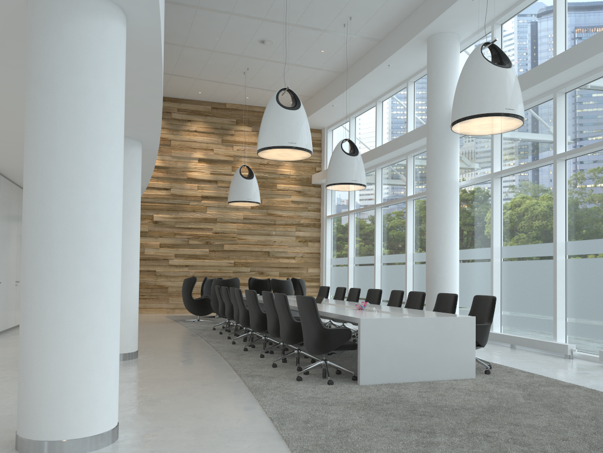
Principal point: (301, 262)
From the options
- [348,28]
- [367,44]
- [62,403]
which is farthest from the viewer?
[367,44]

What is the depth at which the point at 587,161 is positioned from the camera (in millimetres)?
8013

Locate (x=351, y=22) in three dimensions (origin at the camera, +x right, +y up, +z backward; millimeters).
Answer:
(1077, 5201, -11307)

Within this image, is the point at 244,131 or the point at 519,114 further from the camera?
the point at 244,131

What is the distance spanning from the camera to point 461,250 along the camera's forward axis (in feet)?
36.5

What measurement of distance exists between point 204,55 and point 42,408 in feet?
37.8

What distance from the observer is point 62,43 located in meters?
3.47

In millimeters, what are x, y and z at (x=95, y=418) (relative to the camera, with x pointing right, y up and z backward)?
(-1392, -1052, -3532)

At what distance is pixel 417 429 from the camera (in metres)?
4.06

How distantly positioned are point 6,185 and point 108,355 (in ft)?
27.6

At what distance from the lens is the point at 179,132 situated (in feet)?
53.4

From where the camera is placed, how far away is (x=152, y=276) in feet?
52.3

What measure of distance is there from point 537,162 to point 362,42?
18.2 ft

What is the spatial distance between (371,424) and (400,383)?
1694 millimetres

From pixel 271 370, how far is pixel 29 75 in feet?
13.9

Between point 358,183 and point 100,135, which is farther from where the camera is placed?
point 358,183

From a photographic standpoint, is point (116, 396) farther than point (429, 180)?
No

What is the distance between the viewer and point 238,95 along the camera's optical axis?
52.4ft

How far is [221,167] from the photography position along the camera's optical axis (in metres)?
16.6

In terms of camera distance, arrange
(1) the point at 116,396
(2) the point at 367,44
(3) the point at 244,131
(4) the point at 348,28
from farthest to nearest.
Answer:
1. (3) the point at 244,131
2. (2) the point at 367,44
3. (4) the point at 348,28
4. (1) the point at 116,396

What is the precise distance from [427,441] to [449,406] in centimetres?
115

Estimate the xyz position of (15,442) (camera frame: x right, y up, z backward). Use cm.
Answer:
(-201, -126, -367)

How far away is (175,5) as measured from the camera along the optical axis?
1070 cm
